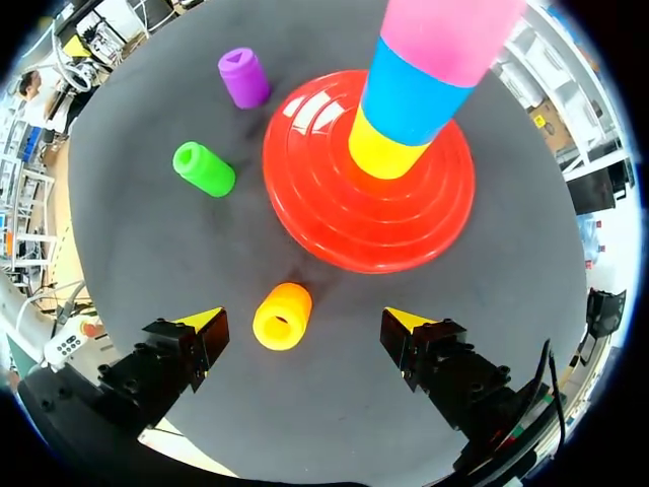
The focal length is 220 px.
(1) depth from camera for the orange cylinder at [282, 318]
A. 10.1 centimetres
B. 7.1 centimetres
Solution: A. 10.1 centimetres
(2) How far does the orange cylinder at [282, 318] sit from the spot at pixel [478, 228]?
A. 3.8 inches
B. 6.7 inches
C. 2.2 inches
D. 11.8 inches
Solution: B. 6.7 inches
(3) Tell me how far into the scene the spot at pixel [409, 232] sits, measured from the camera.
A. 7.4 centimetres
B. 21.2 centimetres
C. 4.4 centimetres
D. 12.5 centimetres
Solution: D. 12.5 centimetres
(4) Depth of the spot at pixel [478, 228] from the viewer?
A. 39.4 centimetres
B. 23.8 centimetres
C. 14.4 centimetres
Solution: C. 14.4 centimetres
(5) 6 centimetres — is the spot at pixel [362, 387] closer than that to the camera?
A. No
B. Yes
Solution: A. No
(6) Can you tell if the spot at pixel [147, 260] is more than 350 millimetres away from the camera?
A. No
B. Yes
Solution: A. No
